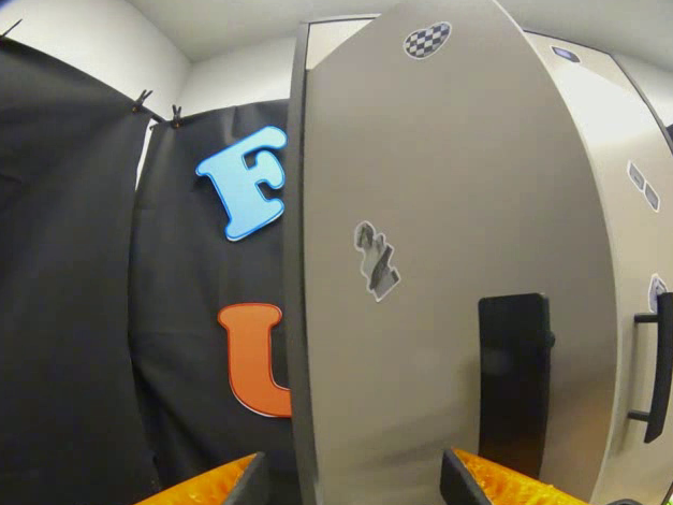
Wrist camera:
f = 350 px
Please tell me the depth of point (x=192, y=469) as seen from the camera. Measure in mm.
Point (x=192, y=469) sits about 667 millimeters away.
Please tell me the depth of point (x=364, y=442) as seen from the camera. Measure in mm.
Point (x=364, y=442) sits about 232 millimeters away.
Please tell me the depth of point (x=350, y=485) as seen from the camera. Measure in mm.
Point (x=350, y=485) sits about 235 millimeters away.
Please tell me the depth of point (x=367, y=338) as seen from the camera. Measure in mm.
Point (x=367, y=338) sits about 245 millimeters away.
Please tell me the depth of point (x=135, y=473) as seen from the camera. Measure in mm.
Point (x=135, y=473) sits about 562 millimeters away.
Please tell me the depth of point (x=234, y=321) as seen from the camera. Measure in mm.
Point (x=234, y=321) sits about 773 millimeters away.
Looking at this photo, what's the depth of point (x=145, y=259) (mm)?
Its depth is about 774 millimeters.
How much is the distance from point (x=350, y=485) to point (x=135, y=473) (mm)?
706 millimeters
